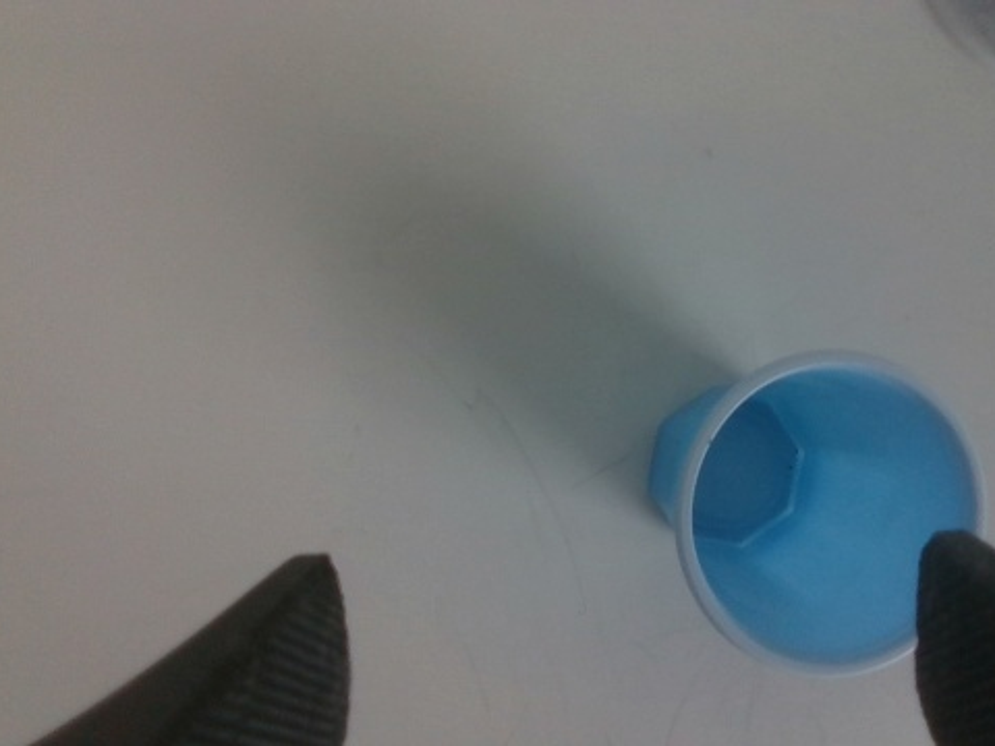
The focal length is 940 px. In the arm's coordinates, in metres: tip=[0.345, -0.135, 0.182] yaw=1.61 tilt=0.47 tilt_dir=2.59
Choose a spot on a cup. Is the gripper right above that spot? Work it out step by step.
Cup: at (811, 473)
Where the gripper would land: (481, 497)
Error right in the picture ≈ 0.096 m
Error up in the picture ≈ 0.003 m
Picture right, in the arm's axes = (cos(yaw), sin(yaw)) = (cos(1.61), sin(1.61)) = (-0.039, 0.999)
Picture up, in the arm's axes = (-sin(yaw), cos(yaw)) = (-0.999, -0.039)
Move = error right · picture right + error up · picture up = 0.096 · (-0.039, 0.999) + 0.003 · (-0.999, -0.039) = (-0.007, 0.096) m
New position = tip + move = (0.345, -0.135) + (-0.007, 0.096) = (0.338, -0.039) m
Distance to move = √((-0.007)² + 0.096²) = 0.096 m
Lined up (within 0.02 m)? 0.096 ≥ 0.02, so no
